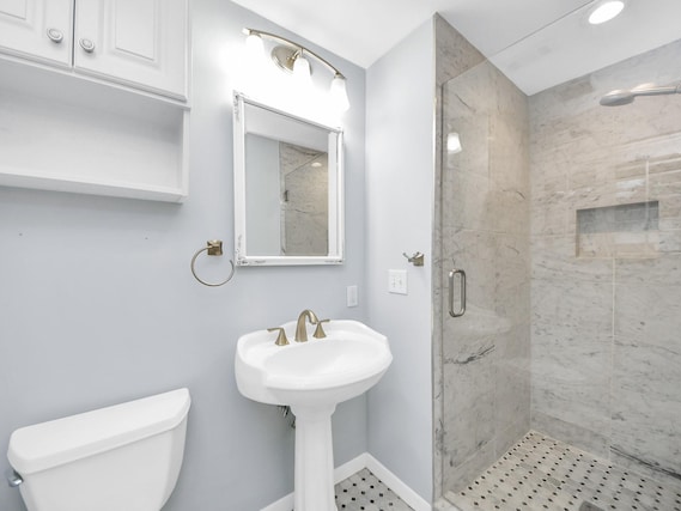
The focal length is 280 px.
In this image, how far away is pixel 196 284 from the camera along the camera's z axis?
109 cm

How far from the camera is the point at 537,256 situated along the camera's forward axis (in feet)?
5.96

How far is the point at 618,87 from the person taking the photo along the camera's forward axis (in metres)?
1.42

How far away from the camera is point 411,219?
1.43 m

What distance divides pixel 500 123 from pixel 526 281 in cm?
97

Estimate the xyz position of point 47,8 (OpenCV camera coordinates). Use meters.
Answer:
(-0.77, -0.65, 0.68)

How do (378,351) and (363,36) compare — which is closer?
(378,351)

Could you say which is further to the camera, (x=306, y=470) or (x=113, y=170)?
(x=306, y=470)

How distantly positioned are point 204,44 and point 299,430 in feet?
5.32

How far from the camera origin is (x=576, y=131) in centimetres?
162

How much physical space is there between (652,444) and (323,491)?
5.64 feet

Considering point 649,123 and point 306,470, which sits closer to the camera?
point 306,470

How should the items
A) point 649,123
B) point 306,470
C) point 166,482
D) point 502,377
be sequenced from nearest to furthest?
point 166,482 → point 306,470 → point 649,123 → point 502,377

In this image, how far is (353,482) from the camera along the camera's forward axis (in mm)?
1515

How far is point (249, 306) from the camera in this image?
122 centimetres

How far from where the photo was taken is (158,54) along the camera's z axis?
0.85m

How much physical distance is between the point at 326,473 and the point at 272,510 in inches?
16.6

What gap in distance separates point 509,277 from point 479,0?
1.39 meters

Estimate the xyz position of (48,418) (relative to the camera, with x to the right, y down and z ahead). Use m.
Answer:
(-0.92, 0.51, 0.82)

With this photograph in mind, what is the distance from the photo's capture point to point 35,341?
80cm

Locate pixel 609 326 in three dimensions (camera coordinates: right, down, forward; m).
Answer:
(1.48, 0.39, 1.64)

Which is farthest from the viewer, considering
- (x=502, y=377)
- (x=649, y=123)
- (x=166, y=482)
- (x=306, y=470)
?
(x=502, y=377)

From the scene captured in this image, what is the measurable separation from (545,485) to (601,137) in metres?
1.80
